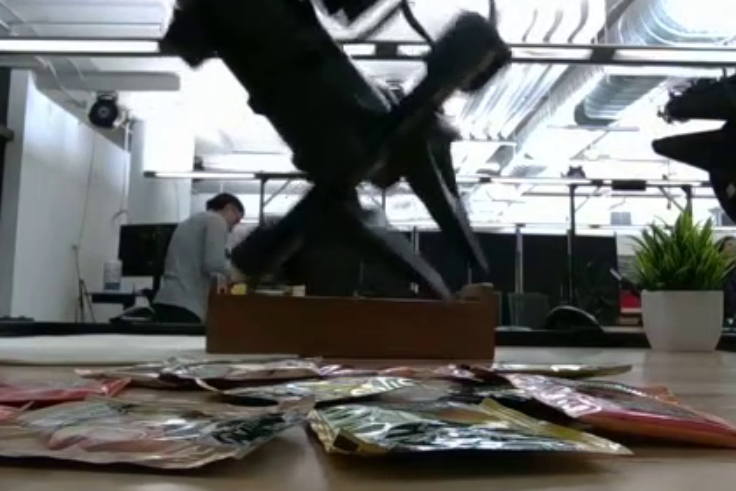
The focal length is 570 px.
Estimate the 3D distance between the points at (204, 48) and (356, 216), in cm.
14.3
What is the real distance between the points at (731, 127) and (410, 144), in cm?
31.0
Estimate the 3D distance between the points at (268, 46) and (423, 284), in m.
0.146
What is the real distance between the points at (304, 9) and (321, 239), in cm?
12.5
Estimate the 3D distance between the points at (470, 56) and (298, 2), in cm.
11.3
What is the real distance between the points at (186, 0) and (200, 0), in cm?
4.1
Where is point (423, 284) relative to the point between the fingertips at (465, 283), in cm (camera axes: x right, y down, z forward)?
-2.2, 0.1, -0.1
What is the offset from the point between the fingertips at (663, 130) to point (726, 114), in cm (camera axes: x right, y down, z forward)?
2.4, -0.3, -3.2
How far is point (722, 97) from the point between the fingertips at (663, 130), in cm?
4.1
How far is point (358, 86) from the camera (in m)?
0.292
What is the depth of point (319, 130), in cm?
28.7
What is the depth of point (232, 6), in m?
0.301
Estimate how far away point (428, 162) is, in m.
0.269
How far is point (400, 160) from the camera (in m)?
0.271
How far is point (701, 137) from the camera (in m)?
0.426
